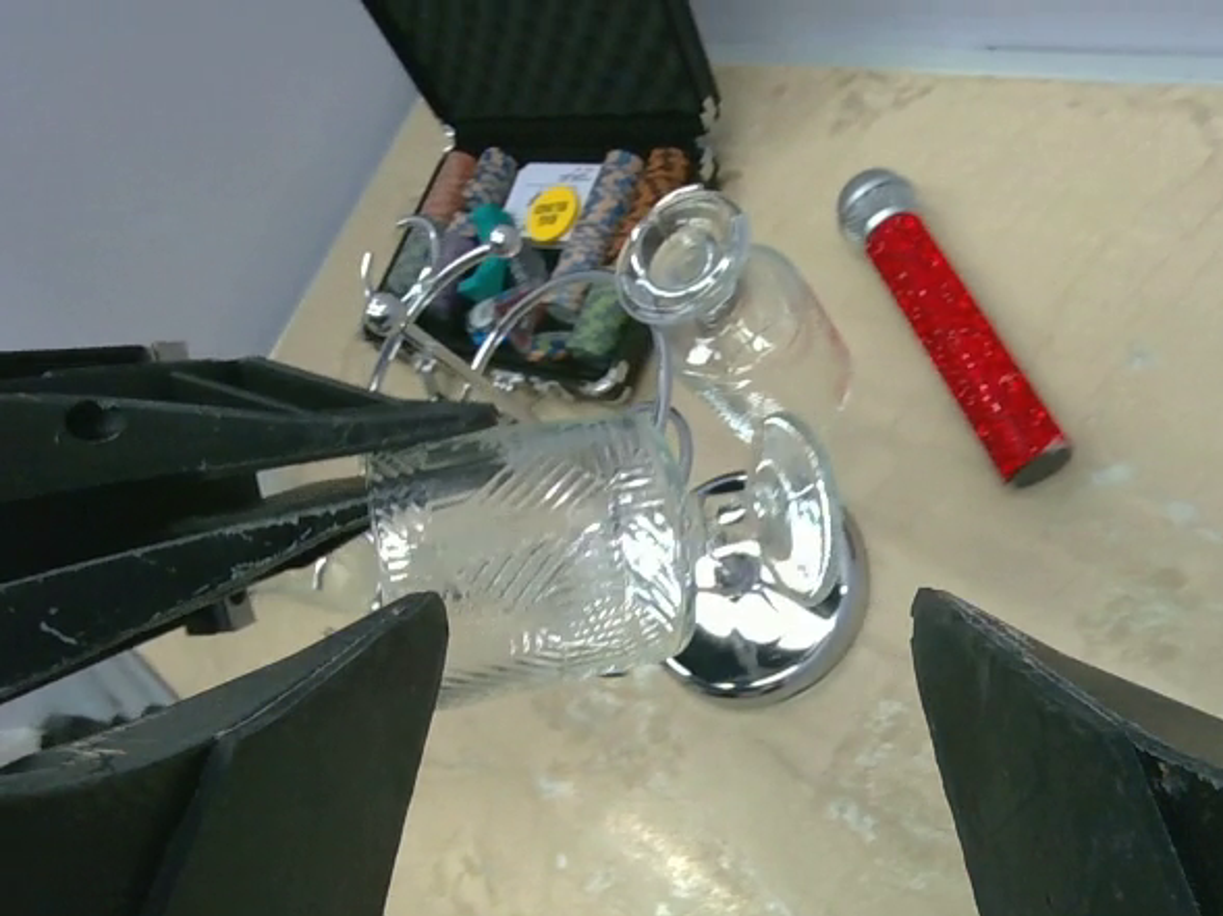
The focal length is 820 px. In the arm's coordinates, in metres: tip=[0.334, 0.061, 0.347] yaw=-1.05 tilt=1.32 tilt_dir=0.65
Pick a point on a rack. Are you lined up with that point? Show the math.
Rack: pixel (790, 624)
Where the gripper would land if it went straight down: (967, 777)
Error right in the picture ~ -0.085 m
Error up in the picture ~ 0.088 m
Picture right, in the arm's axes = (cos(yaw), sin(yaw)) = (cos(-1.05), sin(-1.05)) = (0.498, -0.867)
Picture up, in the arm's axes = (-sin(yaw), cos(yaw)) = (0.867, 0.498)
Move = error right * picture right + error up * picture up = -0.085 * (0.498, -0.867) + 0.088 * (0.867, 0.498) = (0.034, 0.118) m
Target = tip + move = (0.334, 0.061) + (0.034, 0.118) = (0.368, 0.179) m
Distance to move = sqrt(0.034**2 + 0.118**2) = 0.123 m
Lined up (within 0.02 m)? 0.123 >= 0.02, so no
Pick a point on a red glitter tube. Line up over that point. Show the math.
Red glitter tube: pixel (956, 322)
Where the gripper would land if it went straight down: (967, 777)
Error right in the picture ~ 0.034 m
Error up in the picture ~ 0.244 m
Picture right, in the arm's axes = (cos(yaw), sin(yaw)) = (cos(-1.05), sin(-1.05)) = (0.498, -0.867)
Picture up, in the arm's axes = (-sin(yaw), cos(yaw)) = (0.867, 0.498)
Move = error right * picture right + error up * picture up = 0.034 * (0.498, -0.867) + 0.244 * (0.867, 0.498) = (0.228, 0.092) m
Target = tip + move = (0.334, 0.061) + (0.228, 0.092) = (0.562, 0.153) m
Distance to move = sqrt(0.228**2 + 0.092**2) = 0.246 m
Lined up before the move (within 0.02 m)? 0.246 >= 0.02, so no
